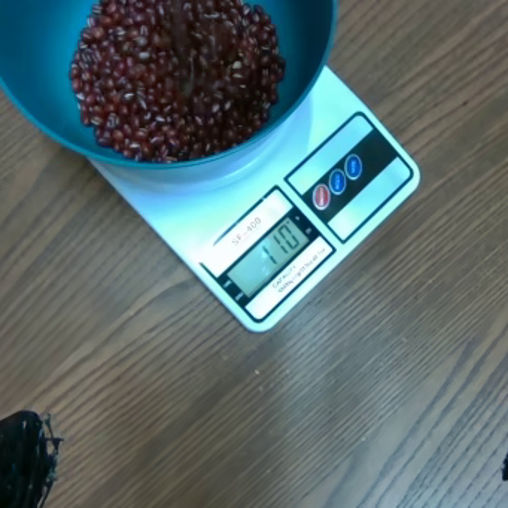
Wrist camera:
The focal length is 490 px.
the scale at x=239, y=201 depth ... 297 mm
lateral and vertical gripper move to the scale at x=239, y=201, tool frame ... 28 mm left, then 21 mm down
